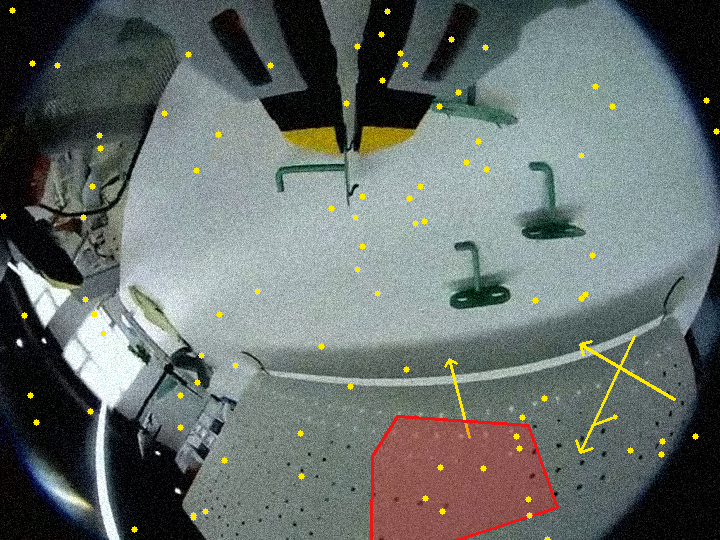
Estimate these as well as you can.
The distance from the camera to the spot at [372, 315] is 21.3 centimetres.
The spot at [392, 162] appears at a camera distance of 12.8 centimetres.
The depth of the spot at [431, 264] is 16.2 centimetres.
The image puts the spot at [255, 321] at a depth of 29.8 centimetres.
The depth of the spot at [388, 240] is 16.1 centimetres.
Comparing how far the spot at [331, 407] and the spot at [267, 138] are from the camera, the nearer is the spot at [267, 138].
